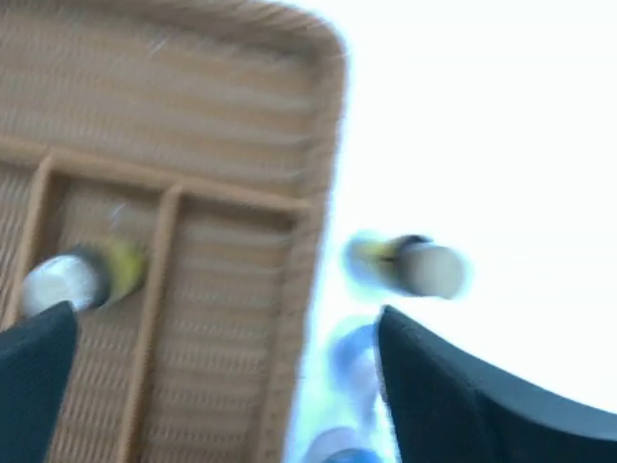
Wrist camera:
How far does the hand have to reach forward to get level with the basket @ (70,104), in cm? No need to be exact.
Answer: 25
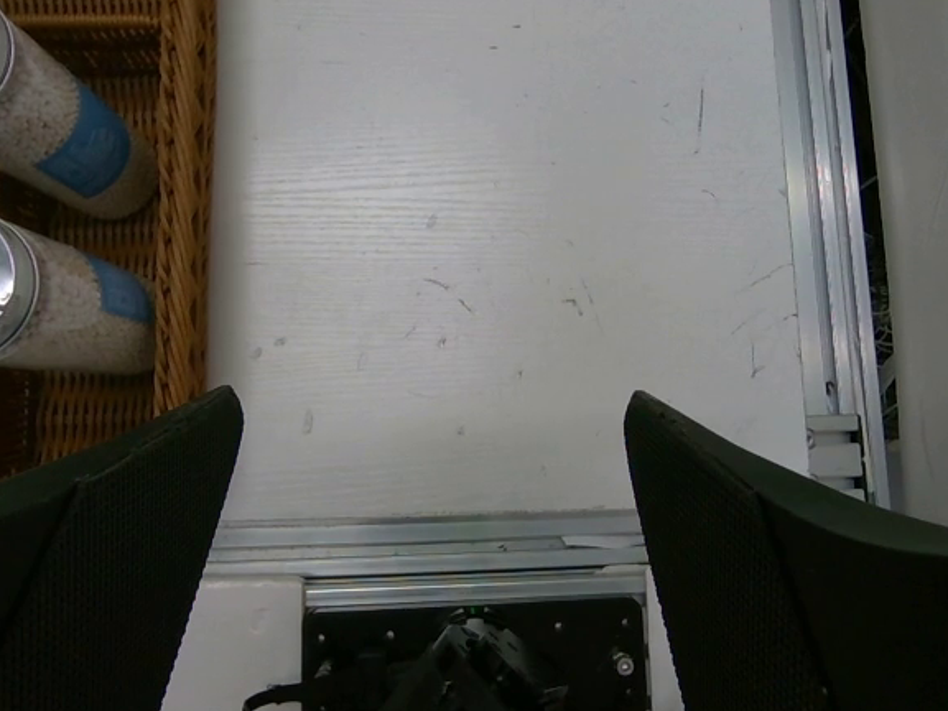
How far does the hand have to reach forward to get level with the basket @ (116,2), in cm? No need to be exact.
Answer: 33
